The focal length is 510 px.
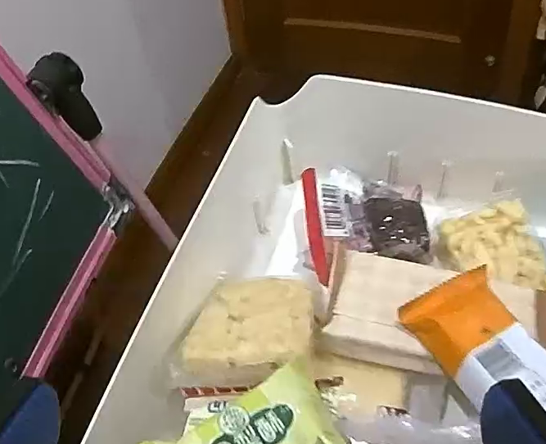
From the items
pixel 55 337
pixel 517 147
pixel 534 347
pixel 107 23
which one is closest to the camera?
pixel 534 347

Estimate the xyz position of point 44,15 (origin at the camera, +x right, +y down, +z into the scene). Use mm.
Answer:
(-400, -368, 771)

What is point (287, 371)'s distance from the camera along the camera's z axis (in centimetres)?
18.9

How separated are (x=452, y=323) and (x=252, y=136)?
15.9cm

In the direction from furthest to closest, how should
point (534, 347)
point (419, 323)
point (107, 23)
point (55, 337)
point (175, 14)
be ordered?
point (175, 14) → point (107, 23) → point (55, 337) → point (419, 323) → point (534, 347)

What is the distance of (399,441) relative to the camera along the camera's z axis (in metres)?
0.193

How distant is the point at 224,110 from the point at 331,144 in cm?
122.0

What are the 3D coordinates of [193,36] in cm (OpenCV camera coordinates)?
(-21.9, -51.8, 132.7)

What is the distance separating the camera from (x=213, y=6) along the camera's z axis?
4.609 feet

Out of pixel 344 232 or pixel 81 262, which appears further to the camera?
pixel 81 262

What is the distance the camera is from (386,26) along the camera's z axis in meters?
1.386

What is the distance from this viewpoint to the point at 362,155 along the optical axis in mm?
344

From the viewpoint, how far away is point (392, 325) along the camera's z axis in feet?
0.797

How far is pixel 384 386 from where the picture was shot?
0.239 metres

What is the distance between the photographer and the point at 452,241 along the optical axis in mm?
288

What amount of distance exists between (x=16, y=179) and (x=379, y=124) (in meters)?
0.345

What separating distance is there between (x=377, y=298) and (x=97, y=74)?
896 millimetres

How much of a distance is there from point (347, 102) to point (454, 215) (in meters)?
0.110

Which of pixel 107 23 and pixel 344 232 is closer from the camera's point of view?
pixel 344 232

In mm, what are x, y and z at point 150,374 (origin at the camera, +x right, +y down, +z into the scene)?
(-56, 70, 219)

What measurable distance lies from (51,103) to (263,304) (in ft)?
1.164

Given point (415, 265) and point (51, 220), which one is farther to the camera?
point (51, 220)

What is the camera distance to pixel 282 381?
0.605 ft
